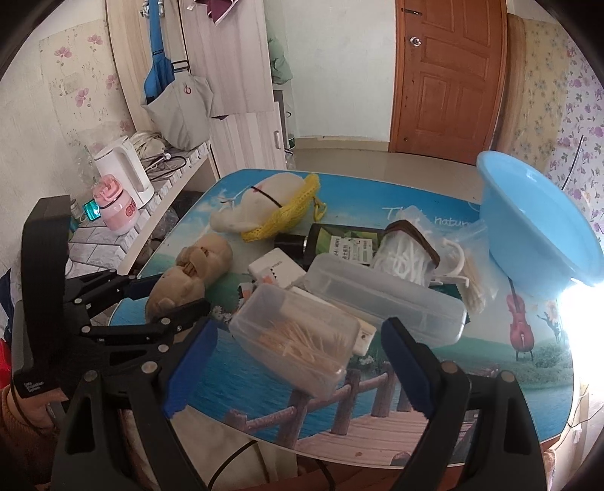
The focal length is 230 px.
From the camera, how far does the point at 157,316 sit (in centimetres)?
14.6

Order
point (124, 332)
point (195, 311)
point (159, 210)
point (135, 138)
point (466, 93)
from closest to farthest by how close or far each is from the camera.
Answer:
point (124, 332) < point (195, 311) < point (159, 210) < point (135, 138) < point (466, 93)

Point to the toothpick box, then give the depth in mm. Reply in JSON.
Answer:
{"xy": [298, 340], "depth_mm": 123}

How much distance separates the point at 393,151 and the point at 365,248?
1634mm

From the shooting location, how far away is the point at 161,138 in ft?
2.630

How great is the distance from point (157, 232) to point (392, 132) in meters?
1.586

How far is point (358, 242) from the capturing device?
0.728 ft

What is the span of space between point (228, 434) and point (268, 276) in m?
0.139

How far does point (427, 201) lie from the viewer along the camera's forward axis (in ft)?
0.977

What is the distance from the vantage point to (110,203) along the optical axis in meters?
0.424

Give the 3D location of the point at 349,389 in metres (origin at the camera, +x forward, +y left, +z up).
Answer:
(0.153, -0.038, -0.102)

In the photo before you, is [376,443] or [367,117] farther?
[367,117]

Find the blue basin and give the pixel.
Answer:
[529,219]

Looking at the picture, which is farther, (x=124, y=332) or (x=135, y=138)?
(x=135, y=138)

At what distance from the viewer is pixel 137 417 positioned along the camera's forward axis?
0.137 ft

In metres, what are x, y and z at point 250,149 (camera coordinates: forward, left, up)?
(1.003, 0.229, 0.499)

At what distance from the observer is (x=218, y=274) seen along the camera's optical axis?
0.679 ft

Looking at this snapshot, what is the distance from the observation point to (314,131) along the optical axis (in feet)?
4.880

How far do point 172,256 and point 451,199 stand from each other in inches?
16.17
